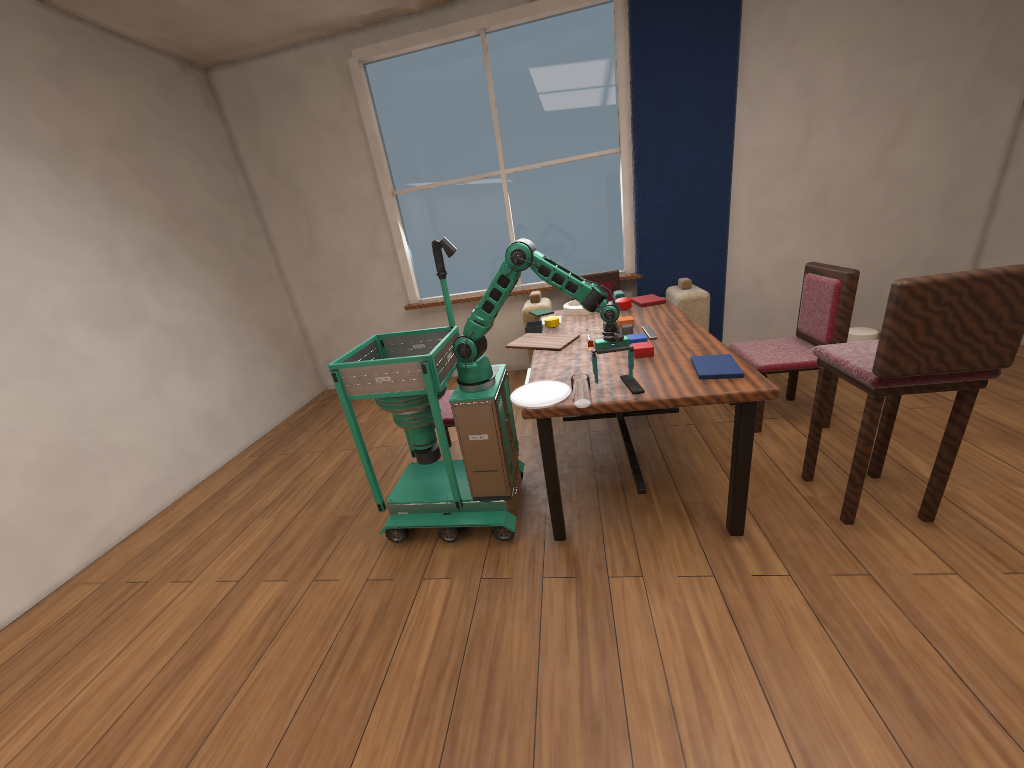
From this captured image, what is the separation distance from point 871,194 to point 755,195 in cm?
88.7

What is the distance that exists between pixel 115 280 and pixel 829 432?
4593mm

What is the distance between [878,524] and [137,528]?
4.115 metres

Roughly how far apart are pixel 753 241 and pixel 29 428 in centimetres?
507.6

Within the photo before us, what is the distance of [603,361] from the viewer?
1.873m

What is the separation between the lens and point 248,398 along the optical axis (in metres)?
3.415

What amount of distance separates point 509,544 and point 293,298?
11.777 feet

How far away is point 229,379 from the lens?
127.79 inches

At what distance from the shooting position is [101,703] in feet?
4.808

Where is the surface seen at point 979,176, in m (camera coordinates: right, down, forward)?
(3.639, -1.615, 2.982)

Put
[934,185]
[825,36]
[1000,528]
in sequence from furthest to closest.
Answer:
1. [934,185]
2. [825,36]
3. [1000,528]

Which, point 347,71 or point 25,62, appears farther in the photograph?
point 347,71

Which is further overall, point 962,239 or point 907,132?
point 962,239

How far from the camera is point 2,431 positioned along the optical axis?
1.946 m

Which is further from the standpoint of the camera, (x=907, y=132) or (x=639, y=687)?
(x=907, y=132)

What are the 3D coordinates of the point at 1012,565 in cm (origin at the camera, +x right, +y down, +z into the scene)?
(184.7, 67.0, 141.4)

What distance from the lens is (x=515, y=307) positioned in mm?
3818

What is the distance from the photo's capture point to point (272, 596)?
5.939 ft

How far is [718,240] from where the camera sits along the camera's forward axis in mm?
3228

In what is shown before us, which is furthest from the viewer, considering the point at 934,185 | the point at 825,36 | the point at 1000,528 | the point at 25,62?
the point at 934,185

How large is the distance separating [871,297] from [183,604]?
5.357m

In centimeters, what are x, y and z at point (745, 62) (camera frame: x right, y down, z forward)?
(175.1, -241.1, 287.3)

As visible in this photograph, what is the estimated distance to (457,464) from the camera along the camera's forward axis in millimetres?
2200
